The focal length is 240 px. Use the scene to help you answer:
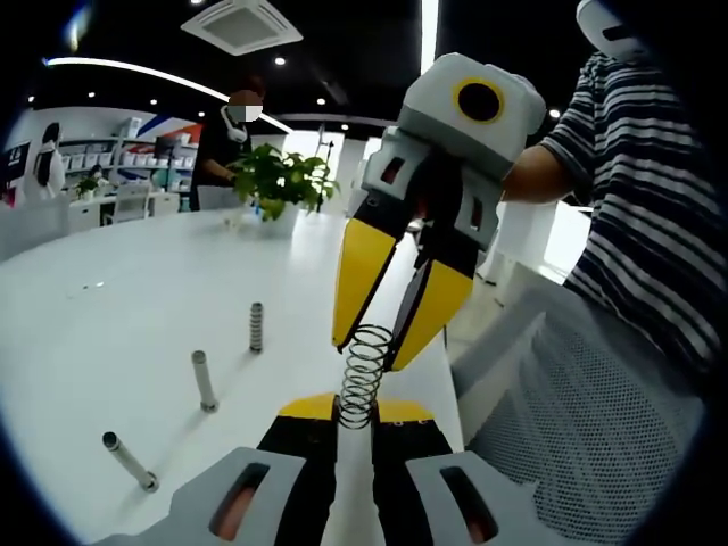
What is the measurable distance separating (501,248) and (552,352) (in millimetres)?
4806

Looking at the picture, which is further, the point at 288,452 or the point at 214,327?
the point at 214,327

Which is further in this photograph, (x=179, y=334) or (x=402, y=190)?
(x=179, y=334)

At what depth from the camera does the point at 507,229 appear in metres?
4.05

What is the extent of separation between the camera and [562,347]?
0.18 metres

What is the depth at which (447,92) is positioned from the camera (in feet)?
0.30

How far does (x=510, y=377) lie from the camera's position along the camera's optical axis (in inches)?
8.91

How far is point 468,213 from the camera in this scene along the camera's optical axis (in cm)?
11.1

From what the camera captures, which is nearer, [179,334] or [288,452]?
[288,452]

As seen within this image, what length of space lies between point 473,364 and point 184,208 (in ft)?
14.38

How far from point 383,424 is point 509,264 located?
14.795ft

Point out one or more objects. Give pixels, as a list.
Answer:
- white table [104, 308]
- spring [364, 366]

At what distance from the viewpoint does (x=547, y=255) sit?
133.75 inches

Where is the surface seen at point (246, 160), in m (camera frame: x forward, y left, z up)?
(0.710, 0.404, 0.430)

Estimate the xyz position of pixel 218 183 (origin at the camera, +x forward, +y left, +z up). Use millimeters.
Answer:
(1129, 810, 565)

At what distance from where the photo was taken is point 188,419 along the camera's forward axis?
134 mm

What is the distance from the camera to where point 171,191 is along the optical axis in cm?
274.2

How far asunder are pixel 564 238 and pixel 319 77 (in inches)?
193.27
